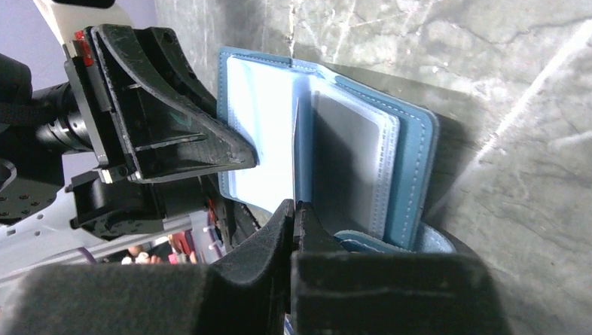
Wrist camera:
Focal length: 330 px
The spot at pixel (526, 59) is how far from the camera?
A: 51.1 centimetres
B: 14.7 centimetres
C: 7.9 centimetres
D: 27.4 centimetres
C
Depth reading at the spot at pixel (221, 157)?
A: 20.6 centimetres
B: 43.9 centimetres
A
Not the pixel distance, the real one: how far is the spot at pixel (24, 74) from the spot at pixel (358, 179)?
A: 25.0 centimetres
B: 47.5 centimetres
A
Guess how far the spot at pixel (265, 278) is from the lens.
A: 12.9 centimetres
B: 6.6 centimetres
B
